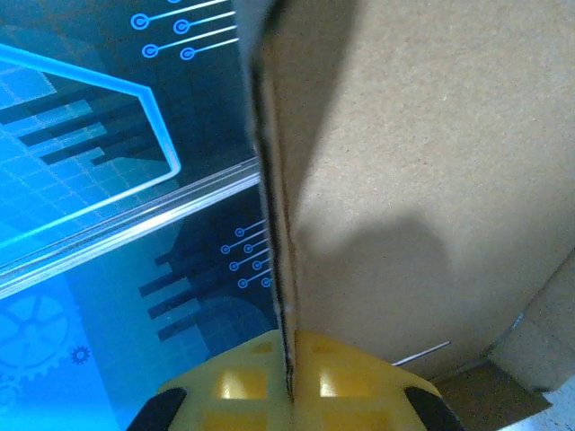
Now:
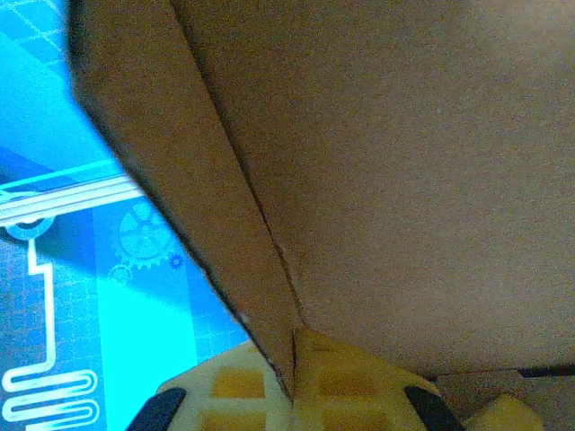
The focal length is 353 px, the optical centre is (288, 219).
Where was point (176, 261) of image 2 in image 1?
[80, 354]
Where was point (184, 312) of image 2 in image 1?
[100, 412]
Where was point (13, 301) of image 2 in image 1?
out of view
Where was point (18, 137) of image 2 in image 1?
out of view
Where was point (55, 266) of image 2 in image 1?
out of view
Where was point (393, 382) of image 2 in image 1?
on the gripper
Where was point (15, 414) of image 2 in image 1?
out of view
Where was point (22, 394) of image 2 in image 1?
out of view
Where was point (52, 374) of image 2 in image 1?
out of view
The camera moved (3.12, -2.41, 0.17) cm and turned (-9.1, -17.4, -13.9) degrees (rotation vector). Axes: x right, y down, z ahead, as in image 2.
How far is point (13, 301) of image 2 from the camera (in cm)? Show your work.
In image 1: out of view, so can't triangulate
Depth by eye ≈ 71.3 cm
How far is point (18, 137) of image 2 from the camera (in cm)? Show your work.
In image 1: out of view, so can't triangulate
Depth by eye ≈ 52.4 cm
